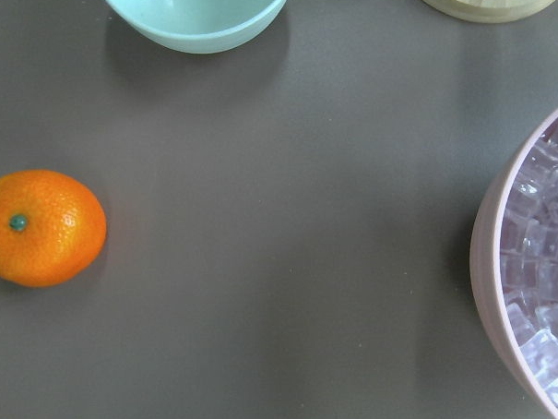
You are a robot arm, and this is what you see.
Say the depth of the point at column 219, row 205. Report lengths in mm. 300
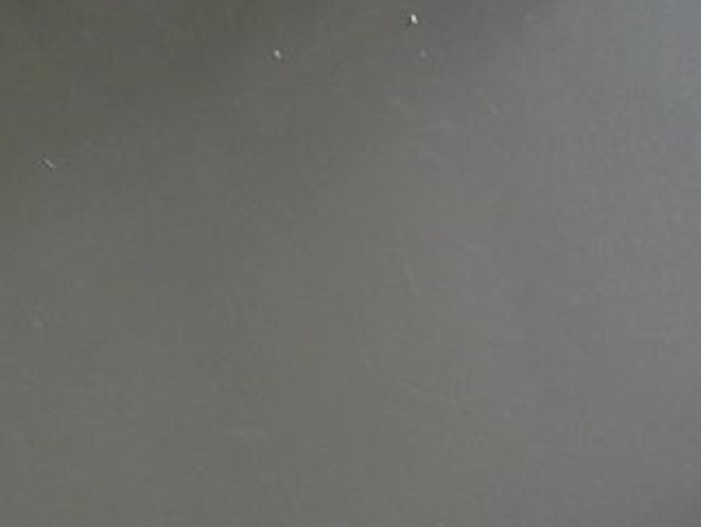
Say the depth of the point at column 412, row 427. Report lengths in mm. 270
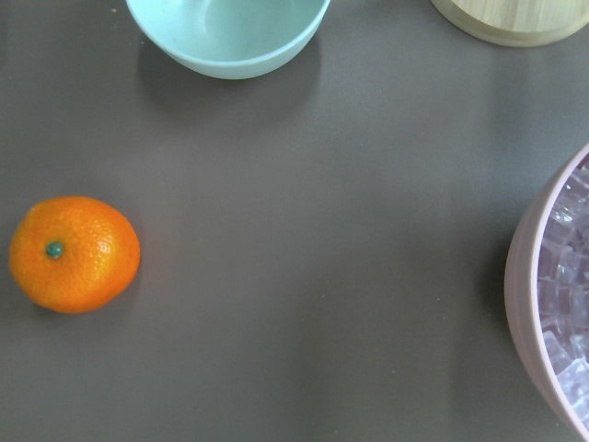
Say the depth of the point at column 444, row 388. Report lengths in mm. 282
